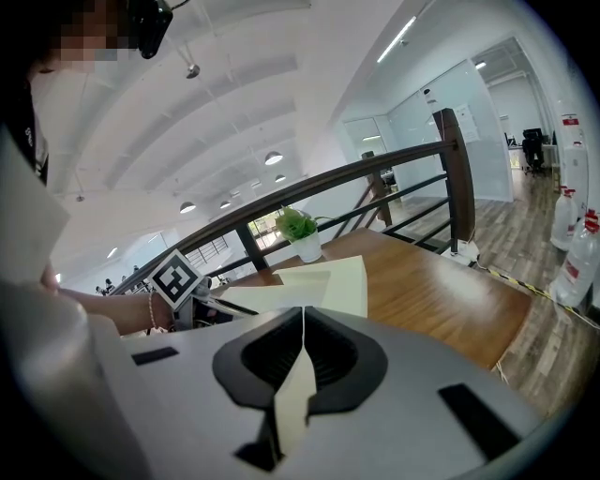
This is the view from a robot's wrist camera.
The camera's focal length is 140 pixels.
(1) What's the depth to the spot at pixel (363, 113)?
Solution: 105.0 inches
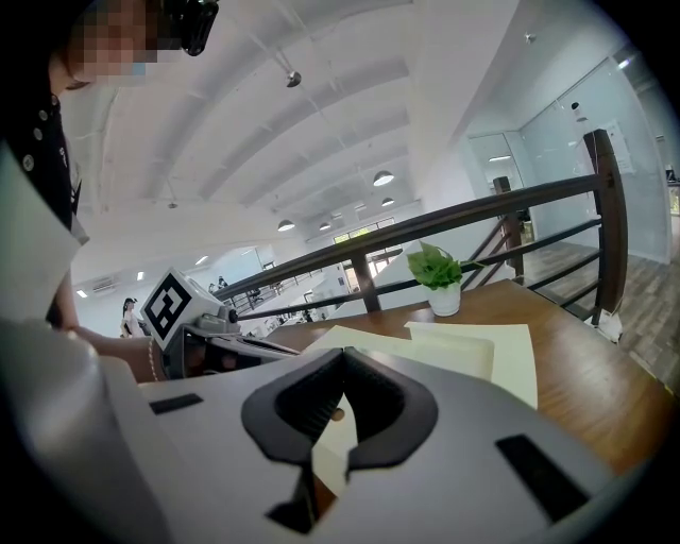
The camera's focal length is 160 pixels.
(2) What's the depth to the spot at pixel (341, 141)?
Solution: 124.5 inches
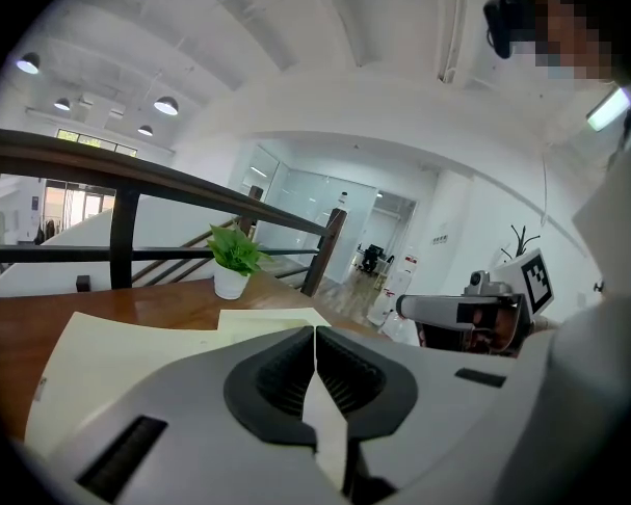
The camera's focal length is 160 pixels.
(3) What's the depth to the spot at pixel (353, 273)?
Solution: 173.3 inches
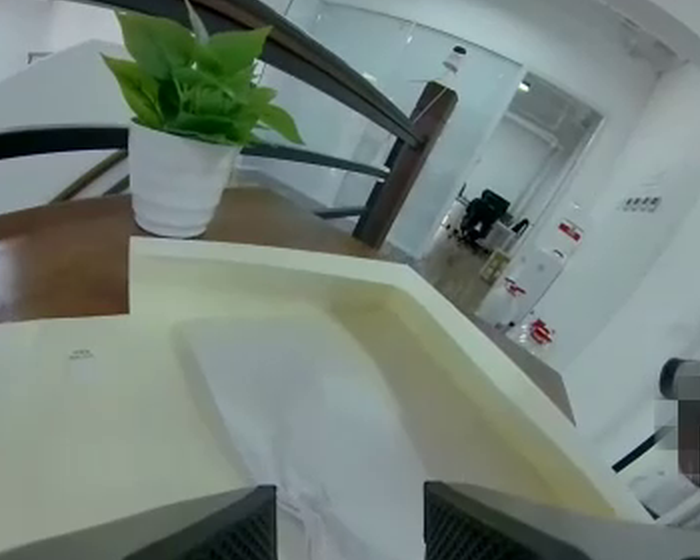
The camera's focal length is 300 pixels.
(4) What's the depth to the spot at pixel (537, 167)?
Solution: 134.8 inches
